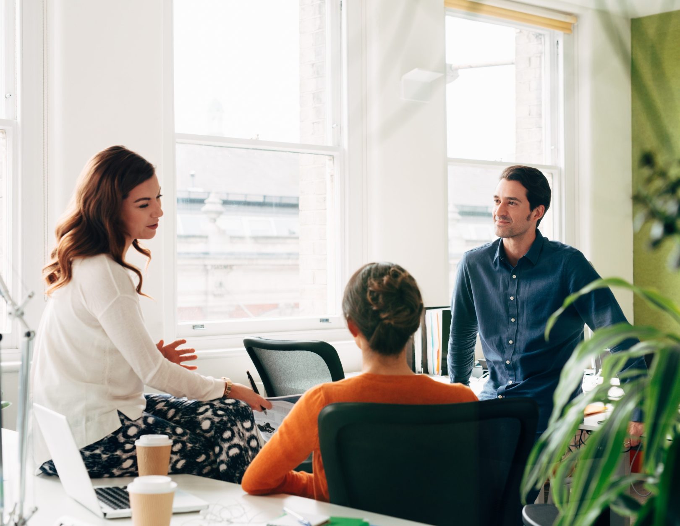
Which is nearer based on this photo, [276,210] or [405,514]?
[405,514]

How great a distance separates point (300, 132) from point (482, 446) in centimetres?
260

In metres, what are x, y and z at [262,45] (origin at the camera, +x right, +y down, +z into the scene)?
(-0.40, -1.11, 3.35)

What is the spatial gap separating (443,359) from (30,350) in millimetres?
2309

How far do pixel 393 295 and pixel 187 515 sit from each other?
1.85 feet

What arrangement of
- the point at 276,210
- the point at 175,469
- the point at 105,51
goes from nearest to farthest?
the point at 175,469
the point at 105,51
the point at 276,210

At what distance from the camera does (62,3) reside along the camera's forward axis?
8.49ft

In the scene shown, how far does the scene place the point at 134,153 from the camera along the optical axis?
182cm

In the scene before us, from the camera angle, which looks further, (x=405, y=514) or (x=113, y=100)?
(x=113, y=100)

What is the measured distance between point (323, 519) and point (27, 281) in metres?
1.97

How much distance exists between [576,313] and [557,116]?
1.20 m

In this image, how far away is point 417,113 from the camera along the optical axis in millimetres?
3123

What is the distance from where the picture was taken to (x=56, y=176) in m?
2.59

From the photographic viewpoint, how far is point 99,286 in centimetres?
160

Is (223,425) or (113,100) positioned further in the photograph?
(113,100)

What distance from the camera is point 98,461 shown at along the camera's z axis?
5.24ft

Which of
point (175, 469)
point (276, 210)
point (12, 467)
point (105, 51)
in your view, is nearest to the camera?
point (12, 467)

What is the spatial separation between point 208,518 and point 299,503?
0.54 feet

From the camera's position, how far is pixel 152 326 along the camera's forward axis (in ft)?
9.11

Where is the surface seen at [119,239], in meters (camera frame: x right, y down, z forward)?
(-0.58, -0.06, 1.72)

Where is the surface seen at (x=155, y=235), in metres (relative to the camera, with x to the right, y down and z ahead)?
(-0.81, -0.12, 2.87)

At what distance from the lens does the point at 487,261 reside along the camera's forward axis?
2238mm

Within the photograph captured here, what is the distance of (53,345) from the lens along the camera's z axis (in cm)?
163
